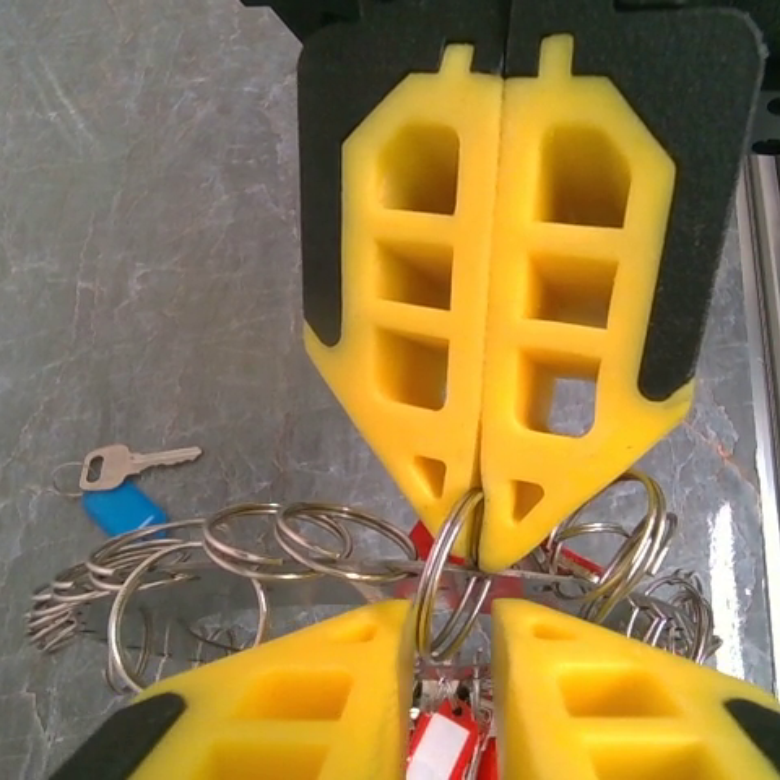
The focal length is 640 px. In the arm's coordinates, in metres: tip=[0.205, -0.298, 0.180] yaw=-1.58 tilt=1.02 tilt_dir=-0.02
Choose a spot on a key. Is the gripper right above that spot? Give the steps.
Key: at (111, 463)
Where the gripper would land: (456, 732)
Offset right in the picture ≈ -0.157 m
Offset up in the picture ≈ 0.110 m
Picture right, in the arm's axes = (cos(yaw), sin(yaw)) = (cos(-1.58), sin(-1.58)) = (-0.009, -1.000)
Picture up, in the arm's axes = (-sin(yaw), cos(yaw)) = (1.000, -0.009)
Move = offset right × picture right + offset up × picture up = -0.157 × (-0.009, -1.000) + 0.110 × (1.000, -0.009) = (0.111, 0.156) m
New position = tip + move = (0.205, -0.298) + (0.111, 0.156) = (0.316, -0.142) m
Distance to move = √(0.111² + 0.156²) = 0.191 m
Lined up (within 0.02 m)? 0.191 ≥ 0.02, so no
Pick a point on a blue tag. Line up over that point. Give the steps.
Blue tag: at (121, 511)
Where the gripper would land: (456, 732)
Offset right in the picture ≈ -0.146 m
Offset up in the picture ≈ 0.086 m
Picture right, in the arm's axes = (cos(yaw), sin(yaw)) = (cos(-1.58), sin(-1.58)) = (-0.009, -1.000)
Picture up, in the arm's axes = (-sin(yaw), cos(yaw)) = (1.000, -0.009)
Move = offset right × picture right + offset up × picture up = -0.146 × (-0.009, -1.000) + 0.086 × (1.000, -0.009) = (0.087, 0.145) m
New position = tip + move = (0.205, -0.298) + (0.087, 0.145) = (0.292, -0.153) m
Distance to move = √(0.087² + 0.145²) = 0.169 m
Lined up to begin with (within 0.02 m)? 0.169 ≥ 0.02, so no
